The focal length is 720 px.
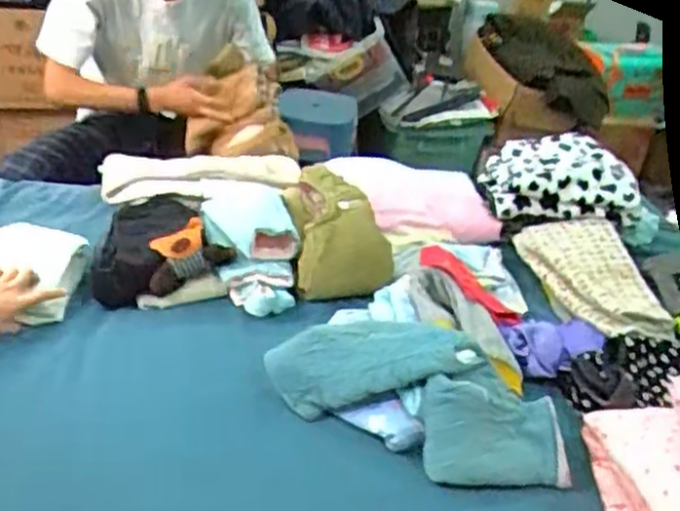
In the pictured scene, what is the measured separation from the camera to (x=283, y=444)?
1.079 metres

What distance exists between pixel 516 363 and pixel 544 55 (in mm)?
1545

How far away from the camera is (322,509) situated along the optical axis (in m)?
1.016

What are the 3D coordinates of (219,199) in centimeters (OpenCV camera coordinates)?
(-23.9, -11.1, 143.7)

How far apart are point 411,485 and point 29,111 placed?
1.680m

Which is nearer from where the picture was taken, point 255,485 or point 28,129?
point 255,485

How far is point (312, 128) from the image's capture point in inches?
88.29

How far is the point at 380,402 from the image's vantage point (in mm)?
1028

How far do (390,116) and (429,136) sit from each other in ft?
0.499

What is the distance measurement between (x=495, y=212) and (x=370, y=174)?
38.1 cm

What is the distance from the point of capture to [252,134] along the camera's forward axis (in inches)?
64.07

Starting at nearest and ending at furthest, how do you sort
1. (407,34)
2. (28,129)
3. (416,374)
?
(416,374) < (28,129) < (407,34)

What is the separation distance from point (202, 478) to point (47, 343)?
333 millimetres

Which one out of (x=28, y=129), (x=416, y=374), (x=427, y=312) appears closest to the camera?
(x=416, y=374)

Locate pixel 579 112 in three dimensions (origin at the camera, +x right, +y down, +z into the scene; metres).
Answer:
(0.796, -0.475, 2.414)

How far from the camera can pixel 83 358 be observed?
1.176 m

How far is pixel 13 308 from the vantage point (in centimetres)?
112.6

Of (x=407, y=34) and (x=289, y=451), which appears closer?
(x=289, y=451)

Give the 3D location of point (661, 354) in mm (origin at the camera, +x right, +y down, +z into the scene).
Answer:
(497, 153, 1122)

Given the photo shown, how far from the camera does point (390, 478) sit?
1.000 metres

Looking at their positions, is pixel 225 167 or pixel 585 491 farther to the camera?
pixel 225 167

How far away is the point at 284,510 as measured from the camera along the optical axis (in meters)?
1.036

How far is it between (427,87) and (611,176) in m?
1.120
